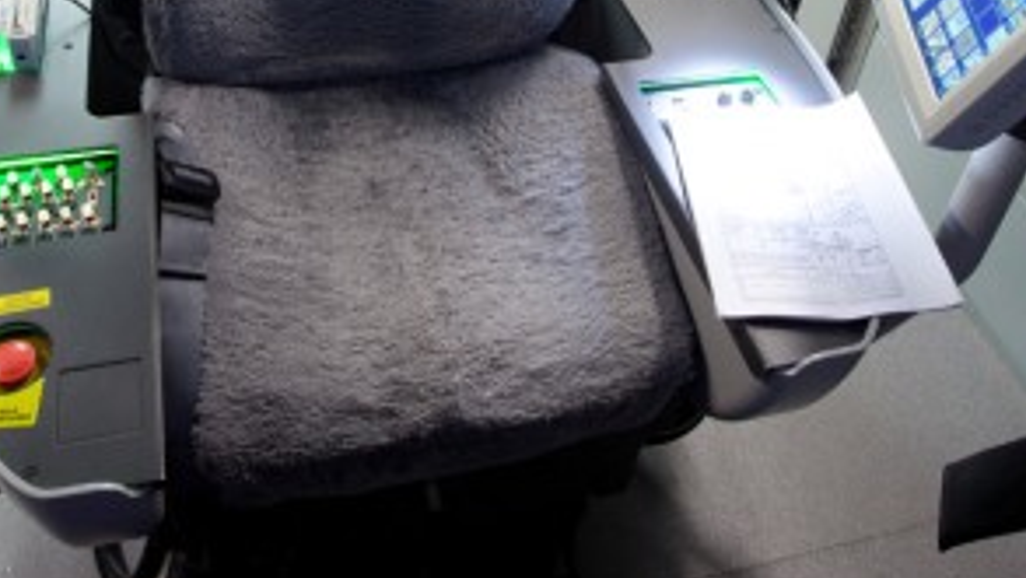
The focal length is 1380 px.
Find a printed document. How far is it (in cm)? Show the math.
Location: (807, 215)
Edges: (667, 120), (957, 303)
Size in the image = sqrt((957 - 667)^2 + (303 - 120)^2) = 343 px
Actual size ≈ 33.5 cm
Distance from the camera = focal length * actual size / size in the image = 1380 * 33.5 / 343 = 134.8 cm
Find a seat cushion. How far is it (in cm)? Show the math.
Location: (421, 274)
Edges: (204, 317), (660, 239)
Size in the image = sqrt((660 - 204)^2 + (317 - 239)^2) = 463 px
Actual size ≈ 46.9 cm
Distance from the camera = focal length * actual size / size in the image = 1380 * 46.9 / 463 = 139.8 cm
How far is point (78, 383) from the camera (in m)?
1.19
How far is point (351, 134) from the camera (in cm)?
158.8
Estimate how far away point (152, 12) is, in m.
1.52
